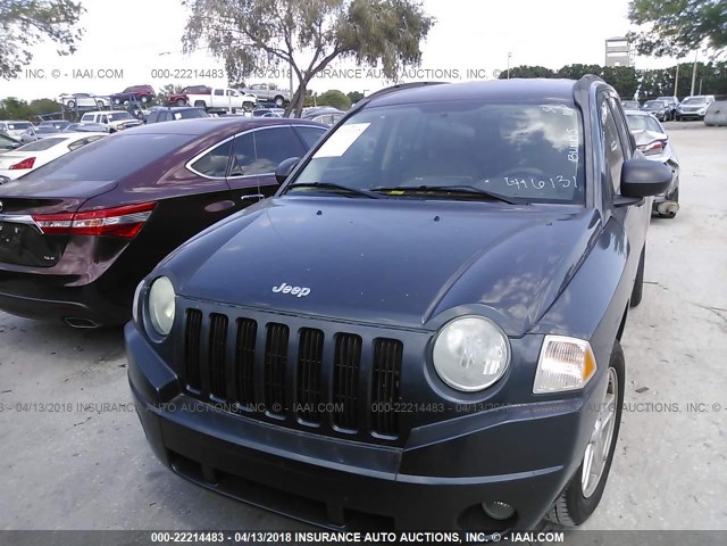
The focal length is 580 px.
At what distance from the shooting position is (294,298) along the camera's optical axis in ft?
6.72

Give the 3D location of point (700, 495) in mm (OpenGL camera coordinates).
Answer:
(1473, -971, -2541)

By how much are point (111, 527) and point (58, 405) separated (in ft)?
4.50

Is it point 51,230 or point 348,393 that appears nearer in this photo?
point 348,393

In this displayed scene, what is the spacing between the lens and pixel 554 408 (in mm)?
1793

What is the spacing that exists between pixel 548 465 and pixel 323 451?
0.71 metres

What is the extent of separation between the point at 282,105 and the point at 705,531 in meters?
46.1

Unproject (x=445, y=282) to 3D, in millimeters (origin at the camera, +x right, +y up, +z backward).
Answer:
(287, -34, -2021)

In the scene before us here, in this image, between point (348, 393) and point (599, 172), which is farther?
point (599, 172)

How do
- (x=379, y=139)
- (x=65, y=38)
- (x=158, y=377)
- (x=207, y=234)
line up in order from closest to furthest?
(x=158, y=377)
(x=207, y=234)
(x=379, y=139)
(x=65, y=38)

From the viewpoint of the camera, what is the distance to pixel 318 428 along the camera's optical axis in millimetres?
1960

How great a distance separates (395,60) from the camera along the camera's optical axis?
2903 cm

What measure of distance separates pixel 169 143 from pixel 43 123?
3855 cm

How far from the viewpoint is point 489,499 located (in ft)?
5.86

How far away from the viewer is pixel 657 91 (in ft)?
228

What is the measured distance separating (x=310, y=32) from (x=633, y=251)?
2696cm

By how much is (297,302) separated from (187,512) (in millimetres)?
1207

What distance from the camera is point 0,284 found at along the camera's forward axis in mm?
4078

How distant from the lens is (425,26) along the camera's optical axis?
98.3ft

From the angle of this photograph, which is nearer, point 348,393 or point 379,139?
point 348,393

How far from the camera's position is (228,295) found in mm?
2168

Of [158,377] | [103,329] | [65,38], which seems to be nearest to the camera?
[158,377]

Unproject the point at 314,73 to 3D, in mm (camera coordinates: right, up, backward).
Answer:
(-2435, 9824, -28625)
